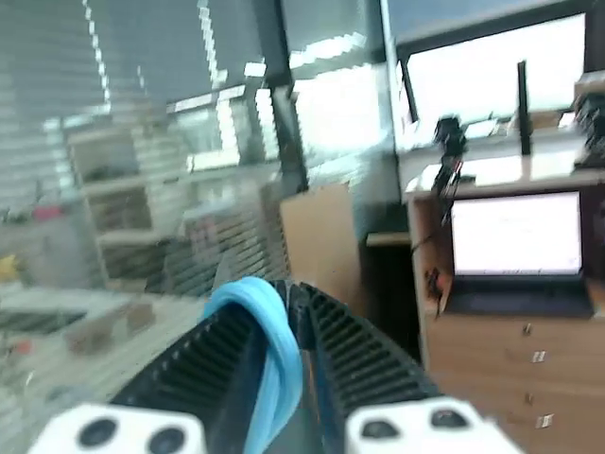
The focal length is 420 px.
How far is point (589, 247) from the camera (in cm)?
138.2
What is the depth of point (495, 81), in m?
2.306
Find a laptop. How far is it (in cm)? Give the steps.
Location: (514, 236)
Opposite edges: (519, 196), (519, 314)
Apparent span = 314 - 196 = 118 px
True span ≈ 39.2 cm
Depth = focal length · true span / apparent span = 420 · 39.2 / 118 = 139.5 cm
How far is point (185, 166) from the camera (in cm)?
102.1
